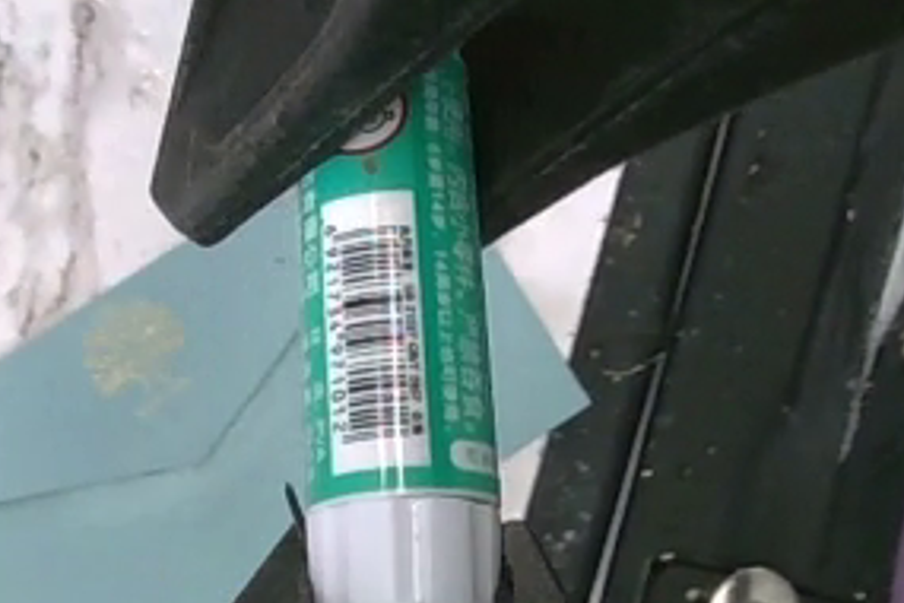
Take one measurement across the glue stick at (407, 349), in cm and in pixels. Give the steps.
Physical size: about 1.7 cm
Endpoints: (309, 353), (486, 347)
Size in the image = sqrt((486 - 309)^2 + (353 - 347)^2) = 177 px
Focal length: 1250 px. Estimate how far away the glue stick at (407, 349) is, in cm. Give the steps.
Depth = focal length * physical size / size in the image = 1250 * 1.7 / 177 = 12.0 cm
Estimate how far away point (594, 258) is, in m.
0.39
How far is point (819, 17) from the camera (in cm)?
10.8
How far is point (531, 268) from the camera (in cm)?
39.0
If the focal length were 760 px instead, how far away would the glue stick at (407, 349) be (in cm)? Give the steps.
Depth = focal length * physical size / size in the image = 760 * 1.7 / 177 = 7.3 cm
